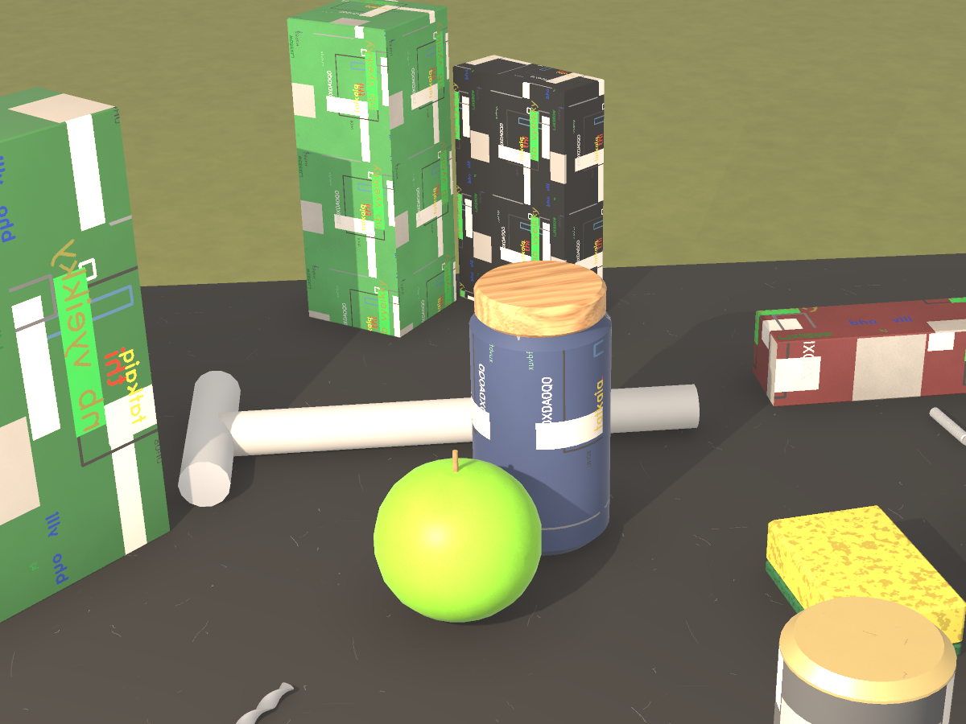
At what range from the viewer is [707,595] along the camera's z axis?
0.757m

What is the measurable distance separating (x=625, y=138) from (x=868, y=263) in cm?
243.5

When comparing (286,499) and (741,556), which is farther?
(286,499)

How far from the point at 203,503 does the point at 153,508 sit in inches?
1.57

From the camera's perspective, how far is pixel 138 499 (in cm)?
79.7

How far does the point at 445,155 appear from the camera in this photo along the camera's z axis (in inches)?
40.68

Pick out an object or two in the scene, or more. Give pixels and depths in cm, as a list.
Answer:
- jar (546, 392): 74.7 cm
- box (527, 166): 100.5 cm

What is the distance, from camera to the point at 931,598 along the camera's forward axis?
0.701 metres

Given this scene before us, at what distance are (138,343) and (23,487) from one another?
0.087 meters

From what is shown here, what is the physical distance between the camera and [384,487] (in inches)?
33.71

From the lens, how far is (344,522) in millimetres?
825

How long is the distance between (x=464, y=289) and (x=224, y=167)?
241.1cm

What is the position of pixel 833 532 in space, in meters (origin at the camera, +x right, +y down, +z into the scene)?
(0.163, 0.079, 0.752)

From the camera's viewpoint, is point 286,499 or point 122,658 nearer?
point 122,658

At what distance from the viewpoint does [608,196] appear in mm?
3186

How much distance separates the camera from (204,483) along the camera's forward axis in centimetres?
83.7

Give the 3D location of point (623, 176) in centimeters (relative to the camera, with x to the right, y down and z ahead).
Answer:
(28.6, -37.8, 329.5)

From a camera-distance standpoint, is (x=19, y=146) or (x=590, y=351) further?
(x=590, y=351)
